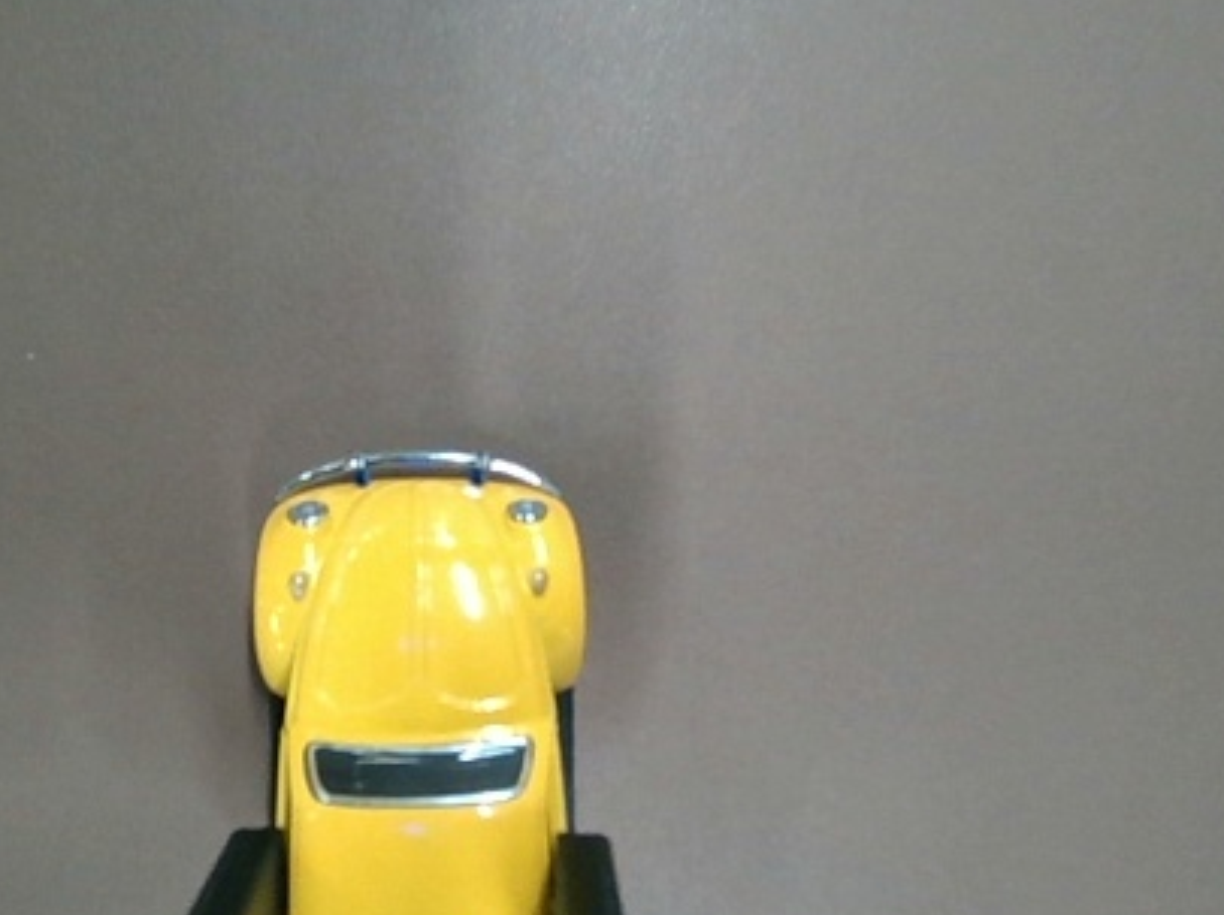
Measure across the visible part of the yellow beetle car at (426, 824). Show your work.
Physical span ~ 3.8 cm
Edges: (279, 824), (566, 824)
Span in the image = 566 - 279 = 287 px
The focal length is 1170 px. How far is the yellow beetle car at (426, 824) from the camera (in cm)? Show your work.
Distance = focal length * physical span / span in the image = 1170 * 3.8 / 287 = 15.5 cm
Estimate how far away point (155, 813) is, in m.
0.180
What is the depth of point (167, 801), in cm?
18.0
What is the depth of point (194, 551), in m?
0.179
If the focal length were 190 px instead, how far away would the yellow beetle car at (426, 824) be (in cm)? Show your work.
Distance = focal length * physical span / span in the image = 190 * 3.8 / 287 = 2.5 cm
